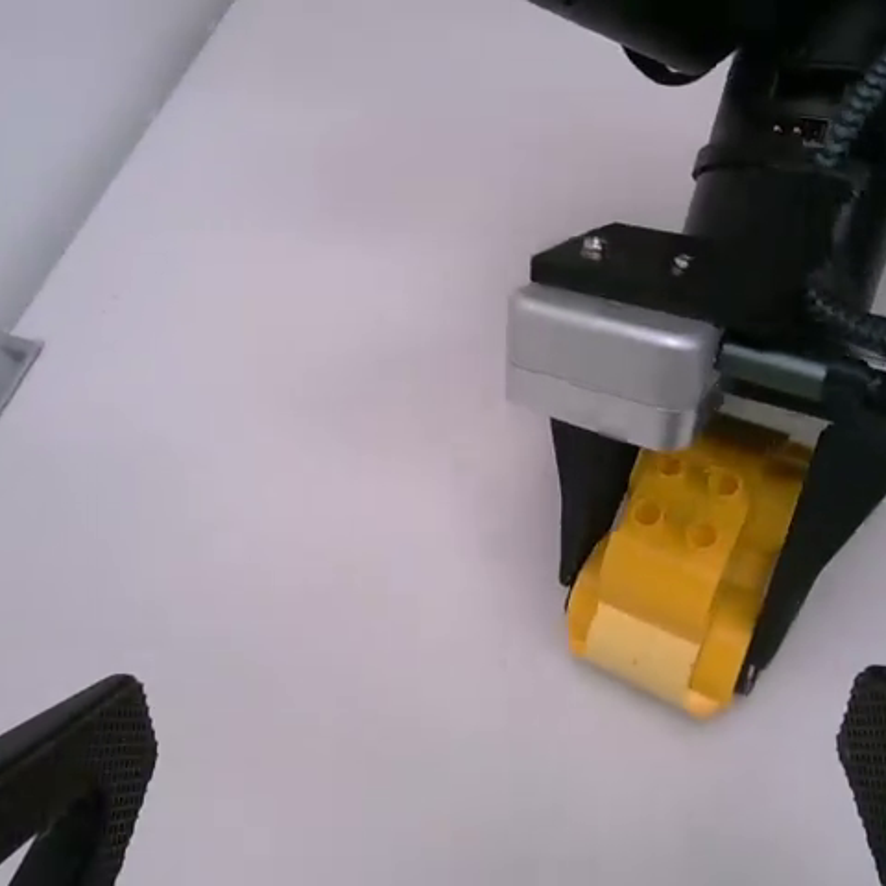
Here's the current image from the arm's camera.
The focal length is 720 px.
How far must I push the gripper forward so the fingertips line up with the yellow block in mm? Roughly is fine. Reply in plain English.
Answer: The yellow block: 95 millimetres.
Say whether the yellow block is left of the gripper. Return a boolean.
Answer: false
